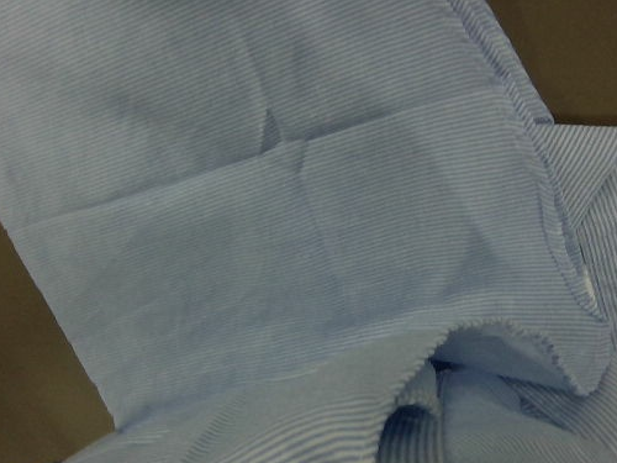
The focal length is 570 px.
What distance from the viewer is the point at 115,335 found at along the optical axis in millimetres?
393

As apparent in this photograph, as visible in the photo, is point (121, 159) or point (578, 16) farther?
point (121, 159)

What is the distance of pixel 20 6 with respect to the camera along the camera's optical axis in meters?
0.31

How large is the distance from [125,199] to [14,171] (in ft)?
0.25

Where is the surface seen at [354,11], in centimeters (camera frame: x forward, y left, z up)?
(26.7, -2.2, 10.4)

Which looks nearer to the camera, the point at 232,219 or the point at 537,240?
the point at 537,240

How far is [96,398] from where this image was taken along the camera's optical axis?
44.1 centimetres

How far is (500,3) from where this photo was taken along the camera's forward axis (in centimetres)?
26.3

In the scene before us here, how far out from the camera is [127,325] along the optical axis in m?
0.39

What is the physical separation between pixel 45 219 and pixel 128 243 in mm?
59

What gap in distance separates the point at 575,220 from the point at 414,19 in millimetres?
130

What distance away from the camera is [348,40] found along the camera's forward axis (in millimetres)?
271

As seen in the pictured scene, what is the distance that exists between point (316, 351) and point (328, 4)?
0.656ft

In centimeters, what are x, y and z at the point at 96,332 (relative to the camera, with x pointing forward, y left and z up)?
(39.7, 14.4, -6.9)

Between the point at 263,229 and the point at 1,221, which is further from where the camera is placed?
the point at 1,221

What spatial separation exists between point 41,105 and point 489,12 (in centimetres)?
25.1

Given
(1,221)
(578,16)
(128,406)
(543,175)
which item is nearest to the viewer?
(578,16)

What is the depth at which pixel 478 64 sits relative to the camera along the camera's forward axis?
0.858 feet

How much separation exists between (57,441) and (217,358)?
0.644 feet

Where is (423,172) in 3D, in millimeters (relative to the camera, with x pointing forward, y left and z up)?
(291, -59, 30)

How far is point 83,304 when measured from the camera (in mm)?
390

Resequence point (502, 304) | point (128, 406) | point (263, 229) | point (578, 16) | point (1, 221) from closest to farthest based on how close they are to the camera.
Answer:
point (578, 16) < point (502, 304) < point (263, 229) < point (1, 221) < point (128, 406)

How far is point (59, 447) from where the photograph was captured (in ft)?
1.56
